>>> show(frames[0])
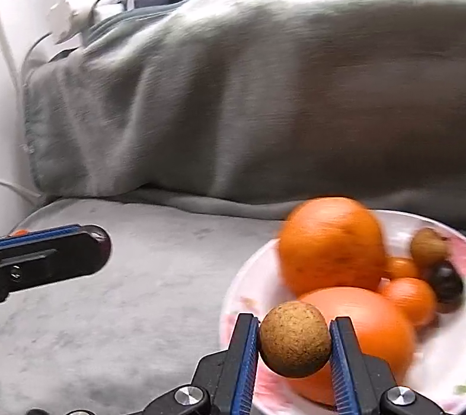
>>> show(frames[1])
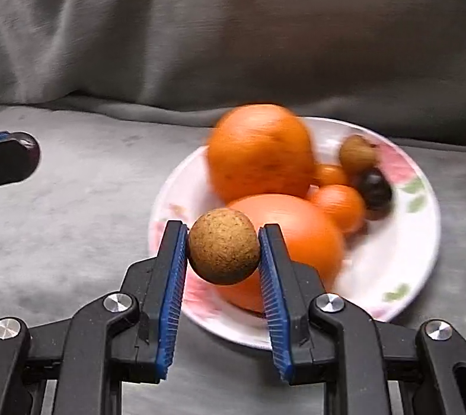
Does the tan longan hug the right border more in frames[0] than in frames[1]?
yes
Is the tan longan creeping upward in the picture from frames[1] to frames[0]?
no
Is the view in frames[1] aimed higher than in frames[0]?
no
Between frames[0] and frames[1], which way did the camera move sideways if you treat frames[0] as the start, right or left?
right
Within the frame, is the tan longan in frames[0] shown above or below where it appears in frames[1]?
below
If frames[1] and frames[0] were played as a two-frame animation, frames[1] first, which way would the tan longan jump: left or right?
right
